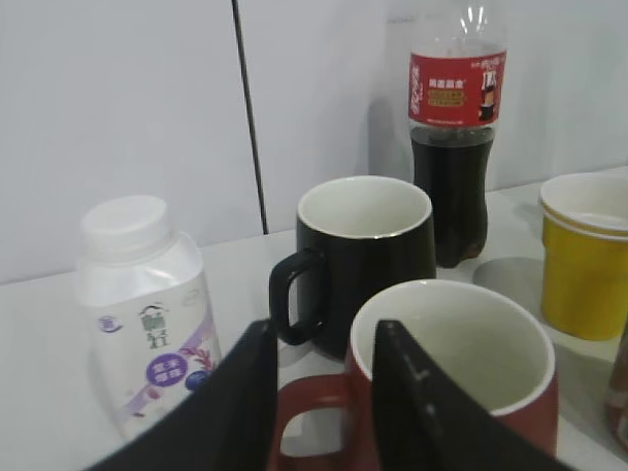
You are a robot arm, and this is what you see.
The point at 490,447 — depth, in millimeters? A rough figure will do. Format: JSON

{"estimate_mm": 71}

Which is further into the scene, the point at 21,264 or the point at 457,291? Format: JSON

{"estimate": "point at 21,264"}

Where along the depth axis is the point at 191,168, counting from the camera, in millimeters? A rough figure will do. Format: JSON

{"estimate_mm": 411}

Give me the direct distance from the point at 64,279 to the point at 21,264. In millimeters, please. A rough figure will do. Format: JSON

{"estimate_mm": 37}

